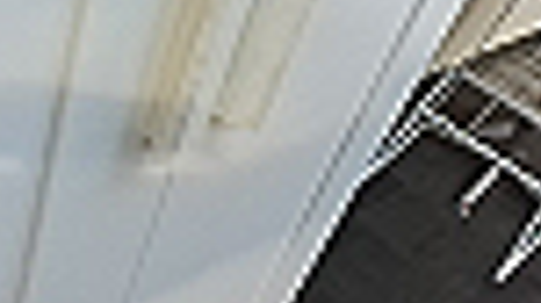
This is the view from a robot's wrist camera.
### Does the spot at pixel (x=450, y=270) lie beyond 4 metres of the camera?
[A] Yes
[B] No
B

### Please report the distance between the lens and the spot at pixel (x=385, y=248).
[A] 0.69 metres
[B] 1.80 metres
[C] 2.90 metres
[D] 1.12 metres
B

### If you measured from the camera, would the spot at pixel (x=68, y=61) or the spot at pixel (x=421, y=155) be closer?
[A] the spot at pixel (x=68, y=61)
[B] the spot at pixel (x=421, y=155)
A

### How far from the camera would you say the spot at pixel (x=393, y=183) is?
[A] 1.34 metres
[B] 2.06 metres
B

### Tell me the distance from the camera to the spot at pixel (x=270, y=61).
[A] 0.41 metres
[B] 0.21 metres
A

### Give the depth of the spot at pixel (x=119, y=90) relative to the camera.
[A] 0.37 metres
[B] 0.72 metres
A

